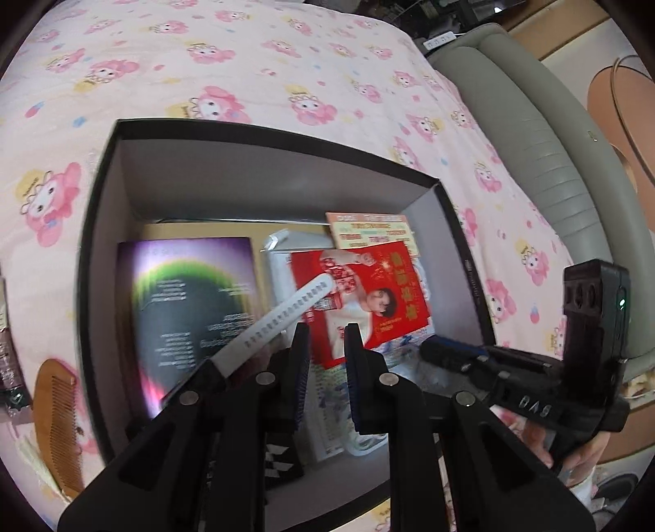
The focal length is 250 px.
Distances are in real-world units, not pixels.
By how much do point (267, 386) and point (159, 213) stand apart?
17.7cm

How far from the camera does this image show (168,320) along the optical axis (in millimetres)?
132

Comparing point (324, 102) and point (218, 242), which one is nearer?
point (218, 242)

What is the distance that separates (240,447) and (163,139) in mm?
155

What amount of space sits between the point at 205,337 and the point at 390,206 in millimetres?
227

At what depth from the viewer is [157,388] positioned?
114mm

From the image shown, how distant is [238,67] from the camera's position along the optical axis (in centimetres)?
26.7

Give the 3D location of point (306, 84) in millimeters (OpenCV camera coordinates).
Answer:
(-29, -306, 332)

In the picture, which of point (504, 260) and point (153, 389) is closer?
point (153, 389)

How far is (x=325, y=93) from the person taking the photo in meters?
0.348

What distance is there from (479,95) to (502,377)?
1.041 meters

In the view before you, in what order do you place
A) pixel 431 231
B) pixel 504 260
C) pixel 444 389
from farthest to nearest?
pixel 504 260, pixel 431 231, pixel 444 389

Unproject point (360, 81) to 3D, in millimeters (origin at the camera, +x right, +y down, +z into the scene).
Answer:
(77, -405, 426)

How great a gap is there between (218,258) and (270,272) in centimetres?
4.0

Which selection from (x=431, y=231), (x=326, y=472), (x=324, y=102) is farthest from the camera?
(x=324, y=102)

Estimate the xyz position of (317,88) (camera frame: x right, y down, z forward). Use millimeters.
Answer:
(-12, -304, 341)

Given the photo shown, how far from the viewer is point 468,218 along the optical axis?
41.6cm

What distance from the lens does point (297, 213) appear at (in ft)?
0.782

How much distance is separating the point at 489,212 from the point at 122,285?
1.841 ft

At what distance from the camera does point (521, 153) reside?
57.9 centimetres

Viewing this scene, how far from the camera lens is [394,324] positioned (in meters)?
0.221

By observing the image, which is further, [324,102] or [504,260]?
[504,260]

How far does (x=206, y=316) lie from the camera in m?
0.146
